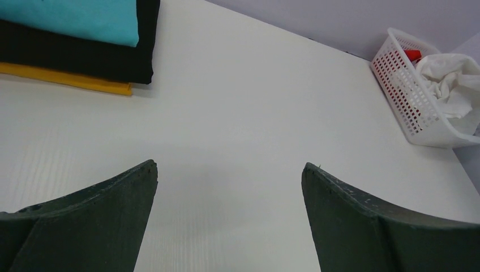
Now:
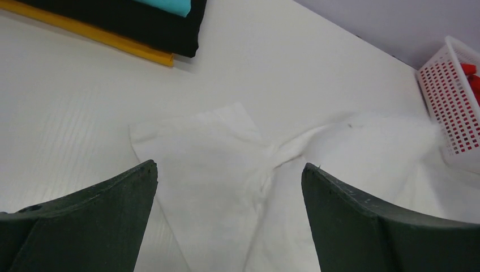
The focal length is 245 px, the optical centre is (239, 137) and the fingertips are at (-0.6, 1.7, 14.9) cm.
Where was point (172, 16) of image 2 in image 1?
[122, 47]
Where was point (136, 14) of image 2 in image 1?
[86, 51]
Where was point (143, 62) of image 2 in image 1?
[100, 95]
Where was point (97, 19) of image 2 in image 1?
[47, 61]
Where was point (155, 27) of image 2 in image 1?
[107, 61]
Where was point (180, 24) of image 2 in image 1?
[132, 54]
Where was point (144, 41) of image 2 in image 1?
[98, 75]
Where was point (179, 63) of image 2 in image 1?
[138, 90]
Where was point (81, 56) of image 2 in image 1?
[35, 99]
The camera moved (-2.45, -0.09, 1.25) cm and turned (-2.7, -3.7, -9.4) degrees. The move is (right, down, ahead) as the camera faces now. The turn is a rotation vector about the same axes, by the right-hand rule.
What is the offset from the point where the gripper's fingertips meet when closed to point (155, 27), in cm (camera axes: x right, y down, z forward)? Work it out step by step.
Same point in image 1: (107, 61)
Lens distortion: small
Without the rotation = (107, 61) rotated by (2.7, 3.7, 9.4) degrees = (139, 32)
Shift in x = 139 − 155 = -16 px
Pixels from centre = 139 − 239 = -100 px
Depth = (focal length × move right − pixels from centre × move ahead) ÷ shift = (245 × (-2.45) − (-100) × 1.25) ÷ (-16) = (-600.25 − (-125)) ÷ (-16) = -475.25 ÷ (-16) = 29.7 cm
Right of the camera ≈ -10.2 cm
Down from the camera ≈ -13.5 cm
From the fingertips = (right, down, depth) − fingertips = (-10.2, -13.5, 29.7) − (-0.6, 1.7, 14.9) = (-9.6, -15.2, 14.8) cm
Between the fingers? no
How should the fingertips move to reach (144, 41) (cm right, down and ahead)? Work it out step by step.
Same point in image 1: (98, 75)
Lens distortion: small
Without the rotation = (98, 75) rotated by (2.7, 3.7, 9.4) degrees = (129, 44)
Shift in x = 129 − 144 = -15 px
Pixels from centre = 129 − 239 = -110 px
Depth = (focal length × move right − pixels from centre × move ahead) ÷ shift = (245 × (-2.45) − (-110) × 1.25) ÷ (-15) = (-600.25 − (-137.5)) ÷ (-15) = -462.75 ÷ (-15) = 30.9 cm
Right of the camera ≈ -12.1 cm
Down from the camera ≈ -12.2 cm
From the fingertips = (right, down, depth) − fingertips = (-12.1, -12.2, 30.9) − (-0.6, 1.7, 14.9) = (-11.5, -13.9, 16.0) cm
Between the fingers? no
